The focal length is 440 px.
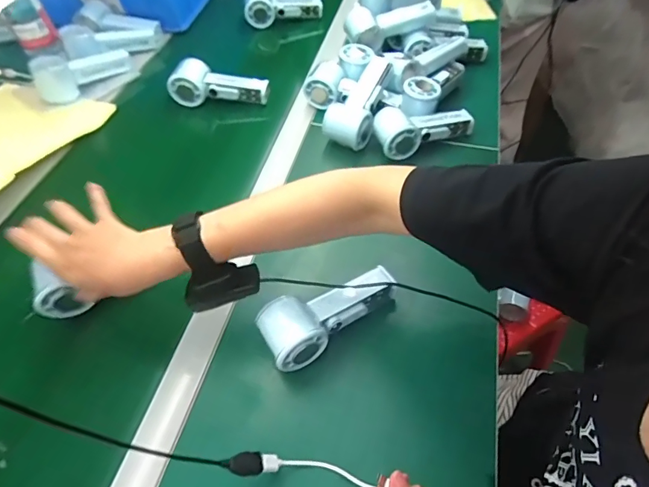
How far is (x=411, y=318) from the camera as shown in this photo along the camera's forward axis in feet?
1.673

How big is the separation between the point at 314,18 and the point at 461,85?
1.293 feet

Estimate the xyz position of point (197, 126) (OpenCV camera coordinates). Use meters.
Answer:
(-0.223, -0.209, 0.813)

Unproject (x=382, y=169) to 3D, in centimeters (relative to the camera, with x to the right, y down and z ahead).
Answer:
(5.3, -6.8, 39.8)

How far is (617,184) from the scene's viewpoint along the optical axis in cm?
25.6

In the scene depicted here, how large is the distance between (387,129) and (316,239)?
29.9cm

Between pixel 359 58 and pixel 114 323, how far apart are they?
536 millimetres

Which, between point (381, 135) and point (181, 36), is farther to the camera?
point (181, 36)

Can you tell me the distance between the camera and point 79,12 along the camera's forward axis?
0.911 m

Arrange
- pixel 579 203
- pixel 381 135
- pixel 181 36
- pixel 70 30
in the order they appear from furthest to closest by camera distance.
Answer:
pixel 181 36, pixel 70 30, pixel 381 135, pixel 579 203

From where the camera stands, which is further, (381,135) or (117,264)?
(381,135)

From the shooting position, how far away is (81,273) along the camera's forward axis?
16.81 inches

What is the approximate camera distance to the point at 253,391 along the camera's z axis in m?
0.467

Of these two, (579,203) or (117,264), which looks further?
(117,264)

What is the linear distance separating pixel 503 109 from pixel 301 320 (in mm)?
979

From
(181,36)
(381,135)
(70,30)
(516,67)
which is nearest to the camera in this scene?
(381,135)

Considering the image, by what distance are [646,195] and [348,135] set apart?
0.463 metres

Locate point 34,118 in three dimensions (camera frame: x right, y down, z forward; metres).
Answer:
(-0.454, -0.197, 0.744)

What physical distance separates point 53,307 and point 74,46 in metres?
0.561

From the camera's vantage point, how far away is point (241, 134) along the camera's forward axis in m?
0.815

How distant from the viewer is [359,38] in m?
0.764

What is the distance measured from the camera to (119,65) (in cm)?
83.1

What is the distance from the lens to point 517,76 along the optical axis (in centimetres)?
121.0
